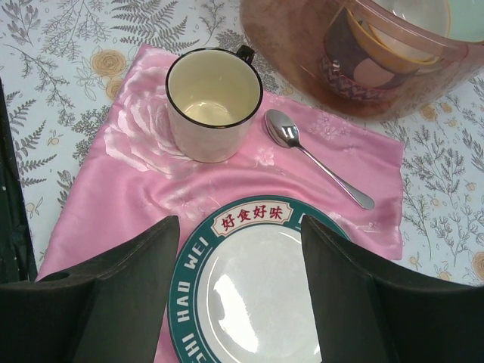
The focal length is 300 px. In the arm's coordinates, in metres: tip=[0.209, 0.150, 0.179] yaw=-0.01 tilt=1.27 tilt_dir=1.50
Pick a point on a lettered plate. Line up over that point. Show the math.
Lettered plate: pixel (239, 302)
Spot straight below the gripper: (208, 262)
Gap right in the picture: about 0.031 m
Gap up in the picture: about -0.036 m
Picture right, in the arm's axes = (cos(yaw), sin(yaw)) = (cos(-0.01), sin(-0.01)) = (1.000, -0.010)
Picture up, in the arm's axes = (-sin(yaw), cos(yaw)) = (0.010, 1.000)
Move = gap right * picture right + gap up * picture up = 0.031 * (1.000, -0.010) + (-0.036) * (0.010, 1.000) = (0.031, -0.036) m
Target = tip + move = (0.209, 0.150) + (0.031, -0.036) = (0.240, 0.114) m
Distance to move = sqrt(0.031^2 + (-0.036)^2) = 0.048 m
Lined up already (within 0.02 m)? 0.048 >= 0.02, so no
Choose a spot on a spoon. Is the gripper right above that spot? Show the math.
Spoon: pixel (283, 130)
Spot straight below the gripper: (208, 262)
Gap right in the picture: about 0.079 m
Gap up in the picture: about 0.153 m
Picture right, in the arm's axes = (cos(yaw), sin(yaw)) = (cos(-0.01), sin(-0.01)) = (1.000, -0.010)
Picture up, in the arm's axes = (-sin(yaw), cos(yaw)) = (0.010, 1.000)
Move = gap right * picture right + gap up * picture up = 0.079 * (1.000, -0.010) + 0.153 * (0.010, 1.000) = (0.081, 0.152) m
Target = tip + move = (0.209, 0.150) + (0.081, 0.152) = (0.290, 0.302) m
Distance to move = sqrt(0.081^2 + 0.152^2) = 0.172 m
Lined up (within 0.02 m)? 0.172 >= 0.02, so no
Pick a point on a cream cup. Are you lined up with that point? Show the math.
Cream cup: pixel (214, 86)
Spot straight below the gripper: (208, 262)
Gap right in the picture: about -0.006 m, ignoring height (the point only appears right of the landing spot because of the viewpoint)
Gap up in the picture: about 0.182 m
Picture right, in the arm's axes = (cos(yaw), sin(yaw)) = (cos(-0.01), sin(-0.01)) = (1.000, -0.010)
Picture up, in the arm's axes = (-sin(yaw), cos(yaw)) = (0.010, 1.000)
Move = gap right * picture right + gap up * picture up = -0.006 * (1.000, -0.010) + 0.182 * (0.010, 1.000) = (-0.004, 0.182) m
Target = tip + move = (0.209, 0.150) + (-0.004, 0.182) = (0.205, 0.332) m
Distance to move = sqrt((-0.004)^2 + 0.182^2) = 0.182 m
Lined up (within 0.02 m)? 0.182 >= 0.02, so no
